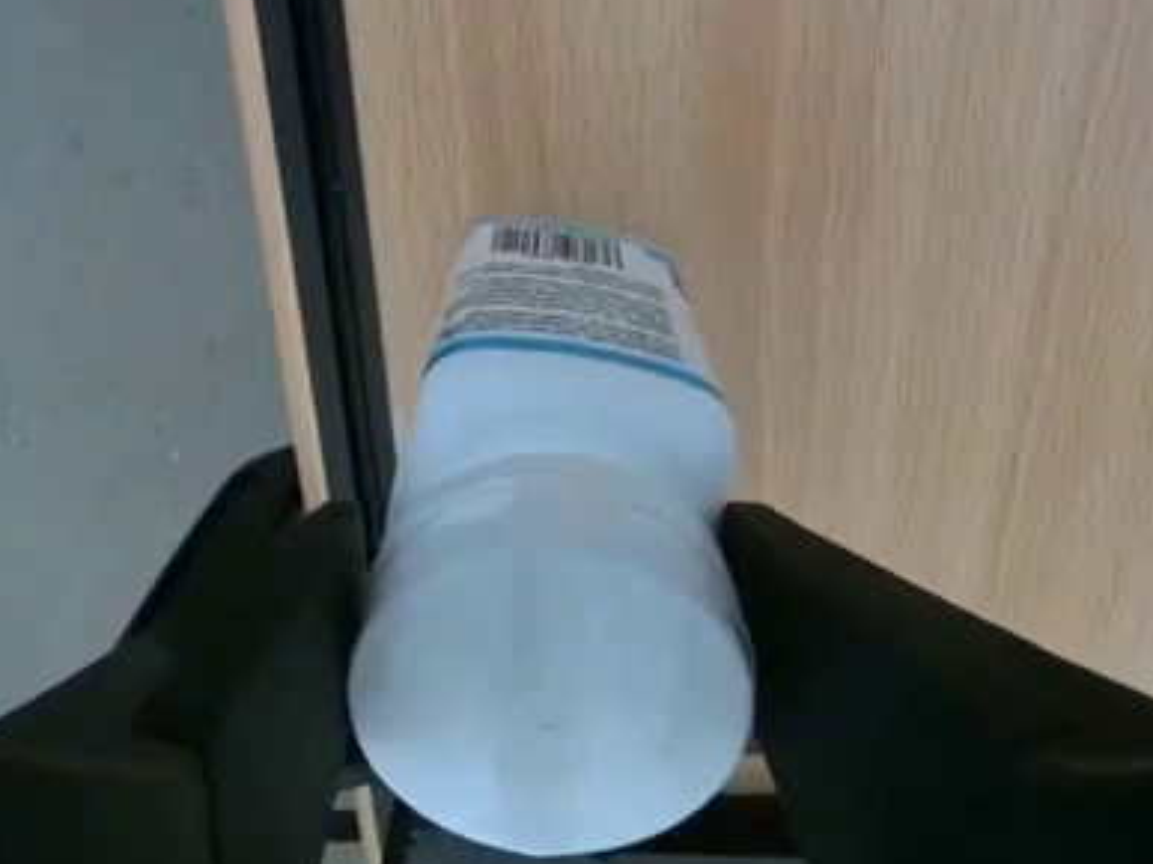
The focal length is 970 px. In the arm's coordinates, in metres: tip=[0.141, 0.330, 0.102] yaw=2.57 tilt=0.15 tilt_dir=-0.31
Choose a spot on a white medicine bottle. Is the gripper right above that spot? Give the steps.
White medicine bottle: at (549, 576)
Where the gripper would land: (562, 547)
Gap right in the picture ~ 0.000 m
Gap up in the picture ~ 0.011 m, after correcting for the viewing angle (in raw pixels, the point is below the landing spot)
Picture right, in the arm's axes = (cos(yaw), sin(yaw)) = (cos(2.57), sin(2.57)) = (-0.841, 0.541)
Picture up, in the arm's axes = (-sin(yaw), cos(yaw)) = (-0.541, -0.841)
Move = gap right * picture right + gap up * picture up = 0.000 * (-0.841, 0.541) + 0.011 * (-0.541, -0.841) = (-0.006, -0.009) m
New position = tip + move = (0.141, 0.330) + (-0.006, -0.009) = (0.135, 0.321) m
Distance to move = sqrt((-0.006)**2 + (-0.009)**2) = 0.011 m
Lined up (within 0.02 m)? 0.011 < 0.02, so yes
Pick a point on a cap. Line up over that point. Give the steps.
Cap: at (537, 478)
Where the gripper would land: (562, 547)
Gap right in the picture ~ -0.003 m
Gap up in the picture ~ 0.015 m
Picture right, in the arm's axes = (cos(yaw), sin(yaw)) = (cos(2.57), sin(2.57)) = (-0.841, 0.541)
Picture up, in the arm's axes = (-sin(yaw), cos(yaw)) = (-0.541, -0.841)
Move = gap right * picture right + gap up * picture up = -0.003 * (-0.841, 0.541) + 0.015 * (-0.541, -0.841) = (-0.006, -0.014) m
New position = tip + move = (0.141, 0.330) + (-0.006, -0.014) = (0.135, 0.316) m
Distance to move = sqrt((-0.006)**2 + (-0.014)**2) = 0.015 m
Lined up before the move (within 0.02 m)? 0.015 < 0.02, so yes
